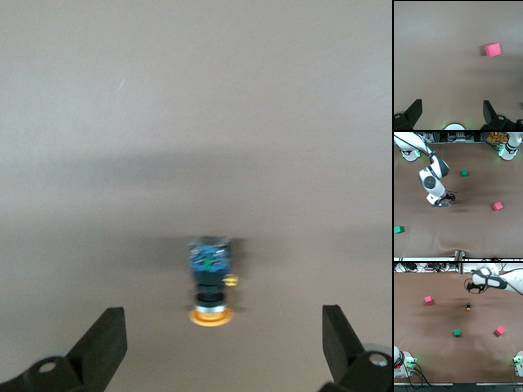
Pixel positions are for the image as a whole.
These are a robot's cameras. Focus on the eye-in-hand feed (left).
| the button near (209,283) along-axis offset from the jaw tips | 0.134 meters |
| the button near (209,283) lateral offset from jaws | left by 0.021 meters |
